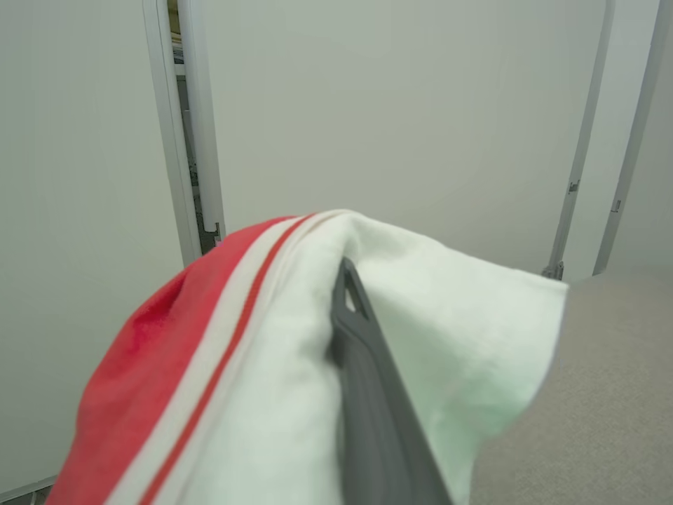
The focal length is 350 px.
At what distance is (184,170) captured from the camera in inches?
20.57

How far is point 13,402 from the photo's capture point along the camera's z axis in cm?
51.4

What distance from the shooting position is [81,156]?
45.5 cm

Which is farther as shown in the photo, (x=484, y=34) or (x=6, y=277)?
(x=484, y=34)

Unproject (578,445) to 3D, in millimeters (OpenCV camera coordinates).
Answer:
(246, 196, 341)

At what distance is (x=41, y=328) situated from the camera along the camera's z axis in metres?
0.500

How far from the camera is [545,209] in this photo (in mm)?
956

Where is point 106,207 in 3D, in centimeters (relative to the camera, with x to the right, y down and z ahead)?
(-33.4, -6.6, 48.9)

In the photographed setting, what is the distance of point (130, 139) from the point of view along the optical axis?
1.556 ft

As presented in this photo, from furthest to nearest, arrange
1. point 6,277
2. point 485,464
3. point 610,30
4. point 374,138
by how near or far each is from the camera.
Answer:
point 610,30
point 374,138
point 6,277
point 485,464

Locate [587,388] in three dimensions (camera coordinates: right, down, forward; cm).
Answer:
(30.7, 16.7, 41.3)

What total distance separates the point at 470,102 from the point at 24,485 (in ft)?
3.622

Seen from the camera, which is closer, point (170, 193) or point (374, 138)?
point (170, 193)

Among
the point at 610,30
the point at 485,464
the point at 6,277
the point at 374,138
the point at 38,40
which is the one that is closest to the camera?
the point at 485,464

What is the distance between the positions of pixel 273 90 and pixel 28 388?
610 millimetres

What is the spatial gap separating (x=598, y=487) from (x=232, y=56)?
0.661m

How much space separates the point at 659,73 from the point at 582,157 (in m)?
0.247

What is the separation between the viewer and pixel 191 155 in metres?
0.522

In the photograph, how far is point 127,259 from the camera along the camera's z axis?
1.725 feet

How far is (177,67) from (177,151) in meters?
0.116

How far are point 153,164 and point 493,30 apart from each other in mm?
676

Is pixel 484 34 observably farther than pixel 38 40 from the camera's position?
Yes

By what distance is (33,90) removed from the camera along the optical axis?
1.330 ft
